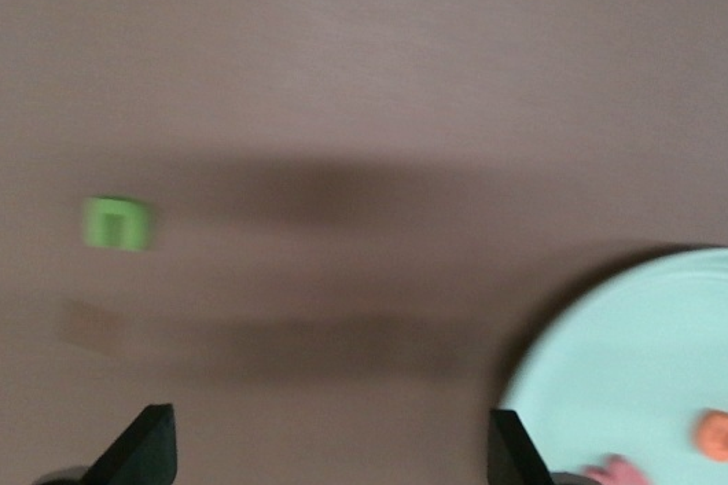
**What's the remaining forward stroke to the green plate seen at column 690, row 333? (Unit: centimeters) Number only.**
9.2

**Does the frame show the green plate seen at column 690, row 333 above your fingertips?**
yes

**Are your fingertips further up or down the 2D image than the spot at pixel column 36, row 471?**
up

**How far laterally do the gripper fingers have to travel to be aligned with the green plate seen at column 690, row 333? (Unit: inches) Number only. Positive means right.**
6.6

